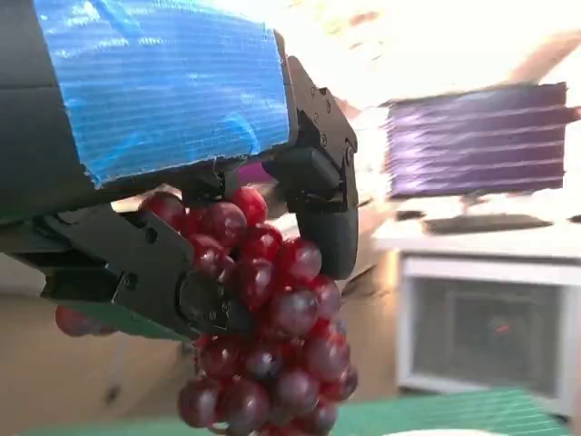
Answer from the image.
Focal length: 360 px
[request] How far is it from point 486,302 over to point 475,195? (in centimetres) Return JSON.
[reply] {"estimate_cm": 47.9}
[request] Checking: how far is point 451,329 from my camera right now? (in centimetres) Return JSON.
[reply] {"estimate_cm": 157.9}
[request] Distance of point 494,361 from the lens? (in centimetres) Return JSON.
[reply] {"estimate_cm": 151.9}
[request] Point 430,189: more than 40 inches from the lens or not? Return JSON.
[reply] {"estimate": true}
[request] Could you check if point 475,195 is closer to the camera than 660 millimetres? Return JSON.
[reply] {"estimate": false}
